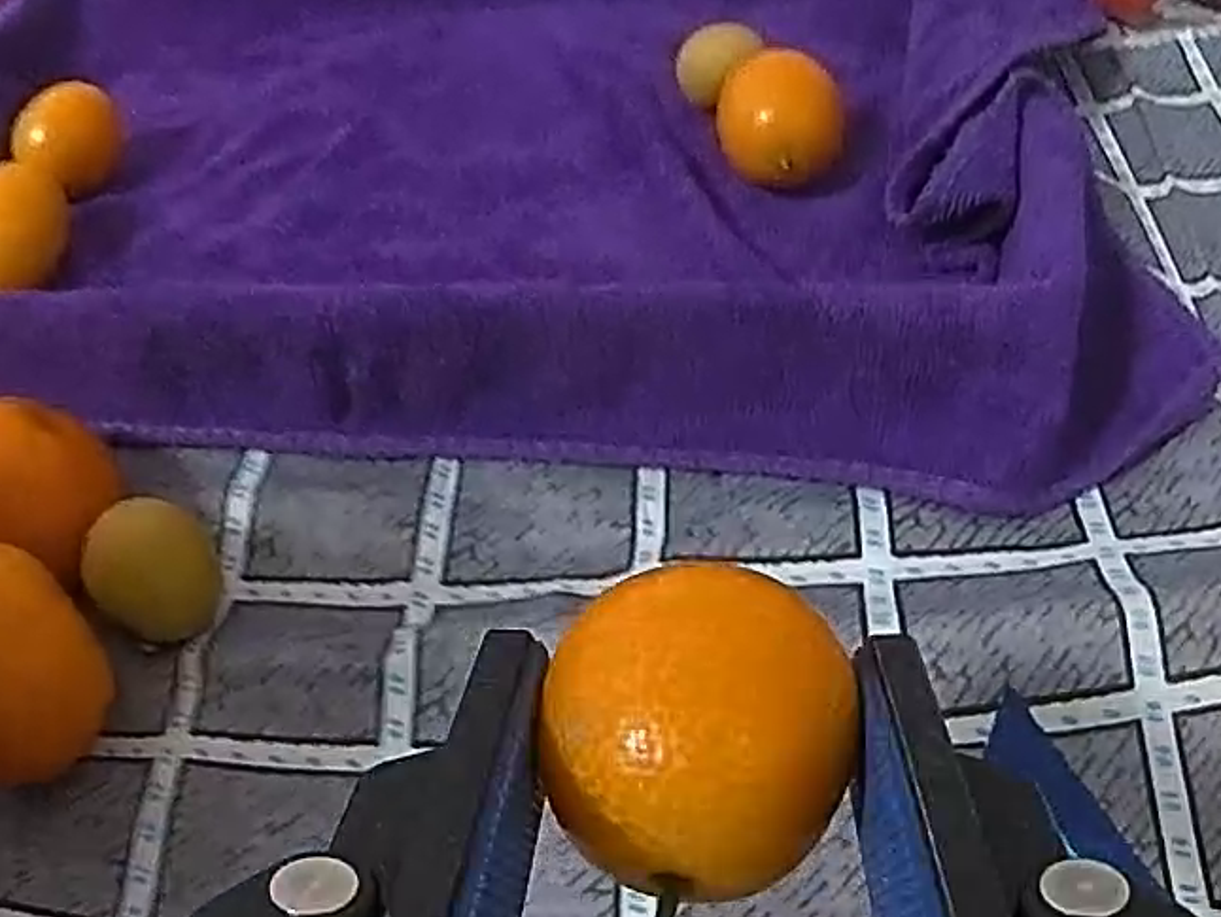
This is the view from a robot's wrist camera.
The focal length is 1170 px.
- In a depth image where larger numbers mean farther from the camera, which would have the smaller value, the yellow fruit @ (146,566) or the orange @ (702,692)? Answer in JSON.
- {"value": "the orange"}
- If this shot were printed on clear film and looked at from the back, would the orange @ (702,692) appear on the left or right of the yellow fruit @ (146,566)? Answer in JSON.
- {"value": "left"}
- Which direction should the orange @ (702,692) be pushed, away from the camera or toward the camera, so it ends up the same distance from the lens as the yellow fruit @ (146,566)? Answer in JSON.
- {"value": "away from the camera"}
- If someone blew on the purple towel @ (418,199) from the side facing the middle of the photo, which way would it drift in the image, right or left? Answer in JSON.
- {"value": "left"}
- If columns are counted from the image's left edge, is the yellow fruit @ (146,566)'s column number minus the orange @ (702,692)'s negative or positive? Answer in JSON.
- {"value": "negative"}
